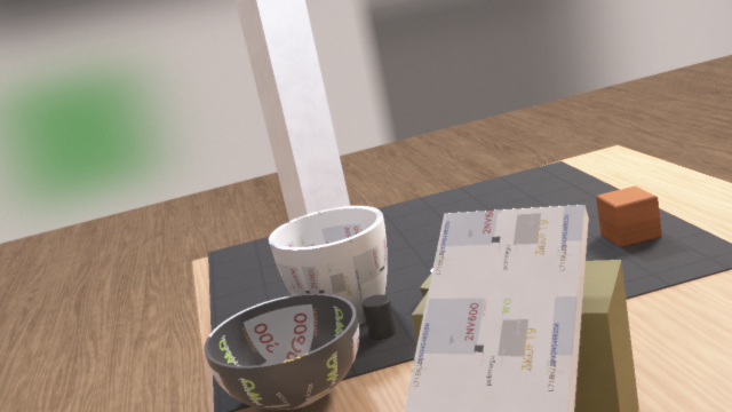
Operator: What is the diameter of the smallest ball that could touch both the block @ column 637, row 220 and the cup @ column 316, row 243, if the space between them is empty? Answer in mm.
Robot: About 196mm.
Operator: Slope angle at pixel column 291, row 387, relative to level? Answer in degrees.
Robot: About 74°.
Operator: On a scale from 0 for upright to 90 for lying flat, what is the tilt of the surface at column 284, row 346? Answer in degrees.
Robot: About 39°.
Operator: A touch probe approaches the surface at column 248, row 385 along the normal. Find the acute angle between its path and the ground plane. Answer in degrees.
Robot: About 8°.
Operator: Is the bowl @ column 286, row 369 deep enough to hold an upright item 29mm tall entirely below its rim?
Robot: Yes.
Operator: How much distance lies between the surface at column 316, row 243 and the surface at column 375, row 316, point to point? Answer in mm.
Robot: About 116mm.
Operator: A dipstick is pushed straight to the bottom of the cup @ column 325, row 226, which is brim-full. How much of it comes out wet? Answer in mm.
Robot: About 75mm.
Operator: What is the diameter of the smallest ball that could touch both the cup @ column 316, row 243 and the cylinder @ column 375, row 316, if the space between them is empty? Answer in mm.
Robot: About 9mm.
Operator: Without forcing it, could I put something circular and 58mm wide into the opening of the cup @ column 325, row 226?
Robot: Yes.
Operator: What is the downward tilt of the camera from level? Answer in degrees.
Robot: About 17°.
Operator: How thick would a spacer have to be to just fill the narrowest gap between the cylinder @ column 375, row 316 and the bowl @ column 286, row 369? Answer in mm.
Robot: About 30mm.
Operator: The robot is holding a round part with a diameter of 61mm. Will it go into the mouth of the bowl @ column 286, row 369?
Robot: Yes.
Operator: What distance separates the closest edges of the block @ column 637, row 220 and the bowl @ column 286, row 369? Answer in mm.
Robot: About 256mm.
